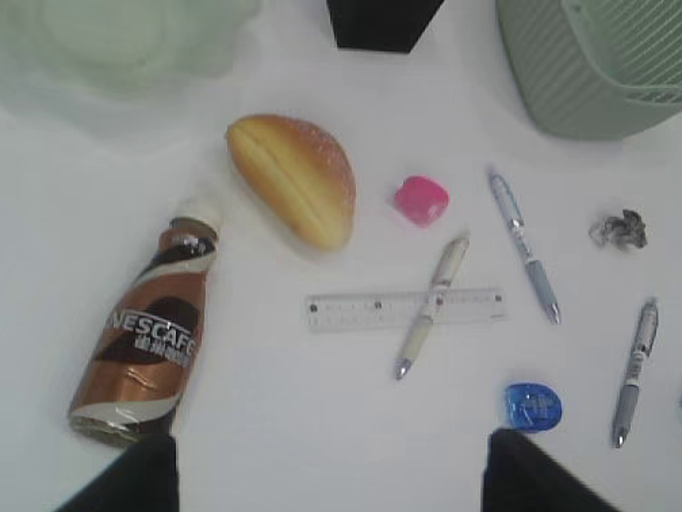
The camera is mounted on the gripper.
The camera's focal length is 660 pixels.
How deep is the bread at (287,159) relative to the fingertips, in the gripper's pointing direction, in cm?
35.7 cm.
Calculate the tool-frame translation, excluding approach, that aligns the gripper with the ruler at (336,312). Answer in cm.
It's 0.7 cm right and 10.9 cm down in the gripper's frame.
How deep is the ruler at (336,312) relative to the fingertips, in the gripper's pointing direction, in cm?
35.2 cm.
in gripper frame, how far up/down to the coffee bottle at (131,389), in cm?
The gripper should go 10.3 cm down.
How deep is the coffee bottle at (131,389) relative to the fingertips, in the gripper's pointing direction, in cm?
22.4 cm.
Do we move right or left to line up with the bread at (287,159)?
It's left for the bread at (287,159).
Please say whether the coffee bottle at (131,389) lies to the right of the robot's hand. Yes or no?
No.
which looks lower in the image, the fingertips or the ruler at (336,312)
The fingertips are lower in the image.
